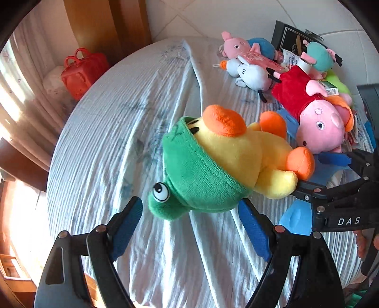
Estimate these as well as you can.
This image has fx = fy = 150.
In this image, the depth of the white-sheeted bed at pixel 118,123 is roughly 288 millimetres.
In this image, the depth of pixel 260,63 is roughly 316 millimetres.
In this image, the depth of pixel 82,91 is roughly 537 millimetres.
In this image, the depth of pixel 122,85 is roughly 359 millimetres.
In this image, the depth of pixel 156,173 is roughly 234 millimetres.
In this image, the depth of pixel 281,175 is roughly 120 millimetres.
